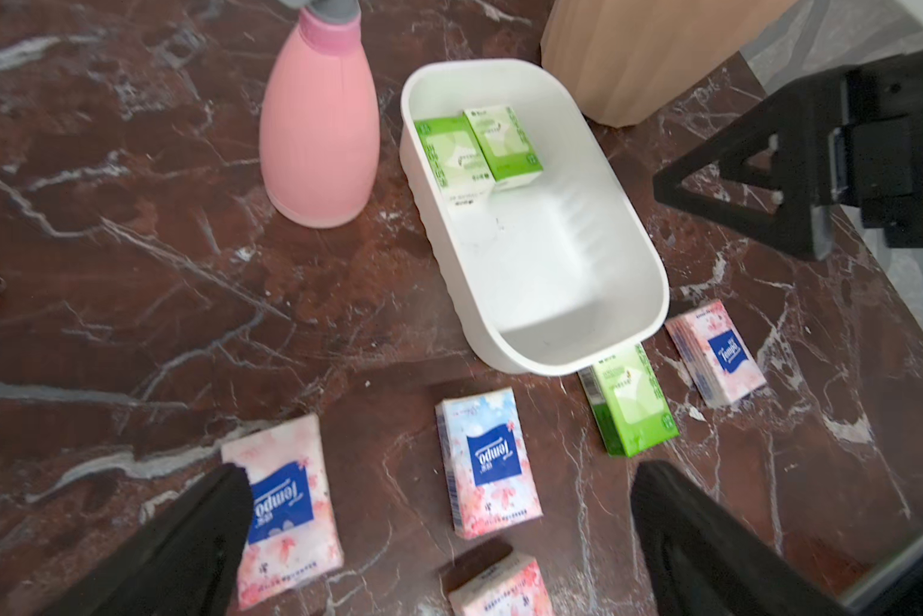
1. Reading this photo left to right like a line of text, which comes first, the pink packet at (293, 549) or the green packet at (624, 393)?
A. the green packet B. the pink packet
B.
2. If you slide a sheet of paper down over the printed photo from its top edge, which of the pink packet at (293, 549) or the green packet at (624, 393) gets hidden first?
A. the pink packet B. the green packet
B.
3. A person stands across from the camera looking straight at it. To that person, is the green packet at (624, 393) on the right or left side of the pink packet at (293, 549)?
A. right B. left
B.
